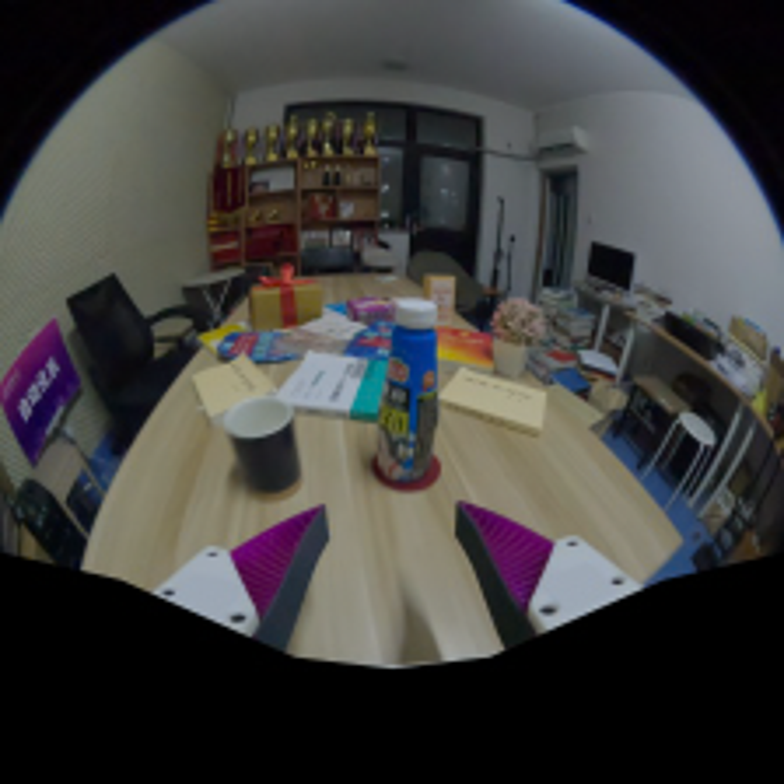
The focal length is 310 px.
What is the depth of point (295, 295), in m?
0.790
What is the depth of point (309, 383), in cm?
54.9
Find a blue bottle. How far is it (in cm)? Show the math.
Position in the image: (411, 400)
Endpoints: (386, 390), (435, 390)
Apparent size = 435 - 386 = 49 px
Physical size ≈ 5.2 cm
Distance = focal length · physical size / apparent size = 310 · 5.2 / 49 = 32.9 cm
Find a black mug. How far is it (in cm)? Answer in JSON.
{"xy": [264, 435], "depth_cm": 28.7}
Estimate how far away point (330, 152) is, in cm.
231.4
